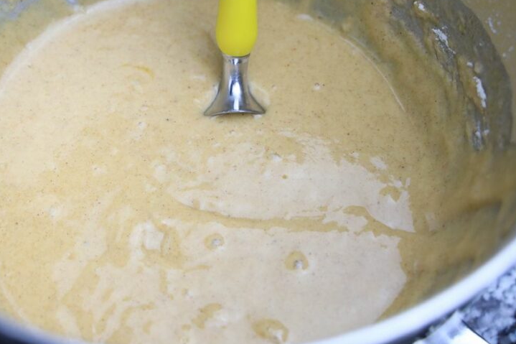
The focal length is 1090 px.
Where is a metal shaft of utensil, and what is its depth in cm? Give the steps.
Location: (234, 90)
Opposite edges: (232, 113), (236, 56)
Size in the image = √((236 − 232)² + (113 − 56)²) = 57 px
Real size ≈ 2.3 cm
Distance = focal length × real size ÷ size in the image = 1090 × 2.3 ÷ 57 = 44.0 cm
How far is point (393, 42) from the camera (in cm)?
46.0
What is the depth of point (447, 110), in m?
0.44
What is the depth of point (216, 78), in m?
0.45
